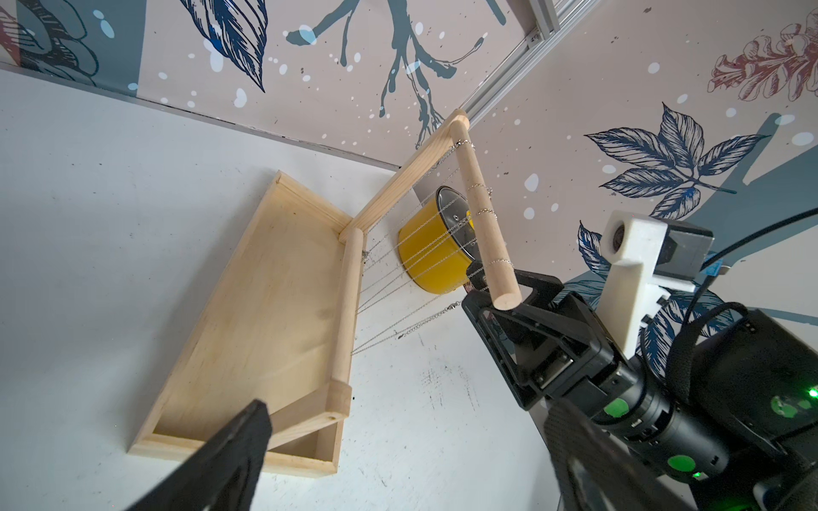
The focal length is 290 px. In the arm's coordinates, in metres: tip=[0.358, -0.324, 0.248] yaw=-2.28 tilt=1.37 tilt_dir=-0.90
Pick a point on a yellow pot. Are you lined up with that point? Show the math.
Yellow pot: pixel (439, 245)
Going straight down, the gripper lands at: (195, 506)
Offset right in the picture ≈ 0.187 m
Offset up in the picture ≈ 0.321 m
Picture right, in the arm's axes = (cos(yaw), sin(yaw)) = (cos(-2.28), sin(-2.28)) = (-0.651, -0.759)
Picture up, in the arm's axes = (-sin(yaw), cos(yaw)) = (0.759, -0.651)
Move = offset right × picture right + offset up × picture up = 0.187 × (-0.651, -0.759) + 0.321 × (0.759, -0.651) = (0.122, -0.351) m
New position = tip + move = (0.358, -0.324) + (0.122, -0.351) = (0.480, -0.675) m
Distance to move = √(0.122² + (-0.351)²) = 0.372 m
Lined up (within 0.02 m)? 0.372 ≥ 0.02, so no
